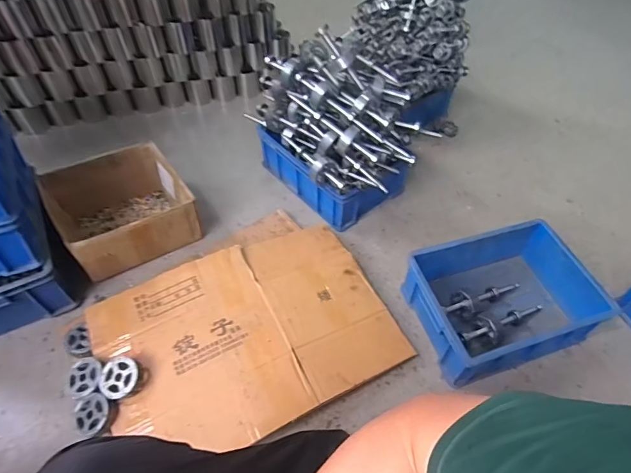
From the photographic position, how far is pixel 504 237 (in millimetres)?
1018

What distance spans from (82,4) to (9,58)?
0.939ft

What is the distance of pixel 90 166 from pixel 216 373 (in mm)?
725

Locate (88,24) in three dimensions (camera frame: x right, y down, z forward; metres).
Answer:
(-0.705, -0.664, 1.360)

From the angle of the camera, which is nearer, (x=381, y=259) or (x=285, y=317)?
(x=285, y=317)

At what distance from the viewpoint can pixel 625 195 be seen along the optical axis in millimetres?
1424

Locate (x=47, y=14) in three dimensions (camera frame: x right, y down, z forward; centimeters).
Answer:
(-79.5, -66.4, 130.8)

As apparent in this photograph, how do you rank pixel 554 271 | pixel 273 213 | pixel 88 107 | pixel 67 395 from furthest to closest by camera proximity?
pixel 88 107, pixel 273 213, pixel 554 271, pixel 67 395

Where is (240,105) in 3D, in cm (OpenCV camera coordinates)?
(-29.3, -52.1, 167.5)

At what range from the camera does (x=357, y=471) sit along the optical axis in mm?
319

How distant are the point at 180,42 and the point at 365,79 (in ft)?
2.470

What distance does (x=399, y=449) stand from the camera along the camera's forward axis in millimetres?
314

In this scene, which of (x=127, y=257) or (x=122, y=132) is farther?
(x=122, y=132)

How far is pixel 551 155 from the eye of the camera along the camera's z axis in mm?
1346

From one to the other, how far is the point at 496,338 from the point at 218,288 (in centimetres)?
65.6

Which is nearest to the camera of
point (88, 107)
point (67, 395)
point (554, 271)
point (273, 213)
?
point (67, 395)

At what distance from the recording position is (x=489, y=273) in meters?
1.036

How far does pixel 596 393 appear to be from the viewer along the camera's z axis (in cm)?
90.9

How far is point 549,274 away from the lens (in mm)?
1020

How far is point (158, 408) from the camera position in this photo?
817 mm

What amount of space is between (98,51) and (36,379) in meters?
1.054

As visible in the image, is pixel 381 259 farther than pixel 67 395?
Yes

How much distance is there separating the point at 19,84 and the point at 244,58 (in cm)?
72.8
